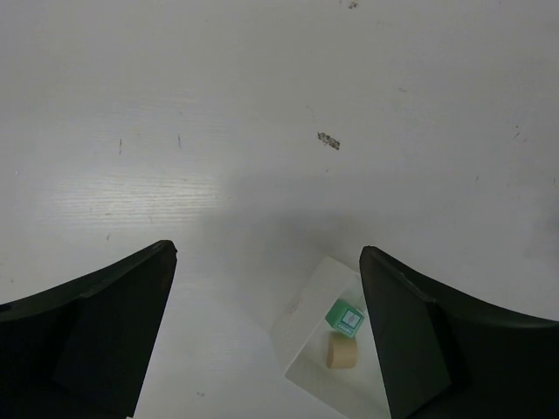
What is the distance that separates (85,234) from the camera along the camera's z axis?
37.5cm

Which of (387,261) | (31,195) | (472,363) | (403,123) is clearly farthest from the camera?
(403,123)

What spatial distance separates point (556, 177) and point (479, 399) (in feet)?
1.73

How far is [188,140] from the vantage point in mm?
388

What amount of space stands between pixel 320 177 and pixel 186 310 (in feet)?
0.72

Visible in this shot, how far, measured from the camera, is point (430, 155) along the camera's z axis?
17.00 inches

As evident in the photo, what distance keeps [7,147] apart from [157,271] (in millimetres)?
347

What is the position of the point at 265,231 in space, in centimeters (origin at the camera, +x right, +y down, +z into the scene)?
(-1.6, 2.2, 40.5)

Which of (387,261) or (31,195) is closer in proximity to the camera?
(387,261)

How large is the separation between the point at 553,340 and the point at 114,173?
40.2 centimetres

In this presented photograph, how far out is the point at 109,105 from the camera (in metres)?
0.37

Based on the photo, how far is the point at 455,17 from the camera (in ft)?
1.40

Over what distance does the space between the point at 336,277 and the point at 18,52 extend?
41.6 cm

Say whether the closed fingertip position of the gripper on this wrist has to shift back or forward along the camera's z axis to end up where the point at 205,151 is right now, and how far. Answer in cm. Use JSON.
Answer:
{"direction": "forward", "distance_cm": 24.2}

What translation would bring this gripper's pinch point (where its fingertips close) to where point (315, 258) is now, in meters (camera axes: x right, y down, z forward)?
(0.050, 0.039, 0.265)

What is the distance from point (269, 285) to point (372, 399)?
7.91 inches

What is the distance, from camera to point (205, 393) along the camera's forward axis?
40.1cm

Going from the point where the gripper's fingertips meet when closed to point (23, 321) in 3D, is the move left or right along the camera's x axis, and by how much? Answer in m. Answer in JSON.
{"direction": "left", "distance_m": 0.042}

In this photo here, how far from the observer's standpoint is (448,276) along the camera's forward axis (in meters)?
0.44

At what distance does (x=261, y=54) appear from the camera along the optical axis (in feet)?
1.30

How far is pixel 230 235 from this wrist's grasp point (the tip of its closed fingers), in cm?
25.5

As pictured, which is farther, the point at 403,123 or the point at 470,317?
the point at 403,123

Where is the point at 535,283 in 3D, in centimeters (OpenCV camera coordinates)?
(34.9, 9.6, 46.1)

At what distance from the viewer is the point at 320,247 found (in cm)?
41.5

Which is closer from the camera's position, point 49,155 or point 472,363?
point 472,363

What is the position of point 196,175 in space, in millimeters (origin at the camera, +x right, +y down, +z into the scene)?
(-94, -42, 391)

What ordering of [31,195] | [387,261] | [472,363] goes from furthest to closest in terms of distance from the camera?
[31,195] > [387,261] > [472,363]
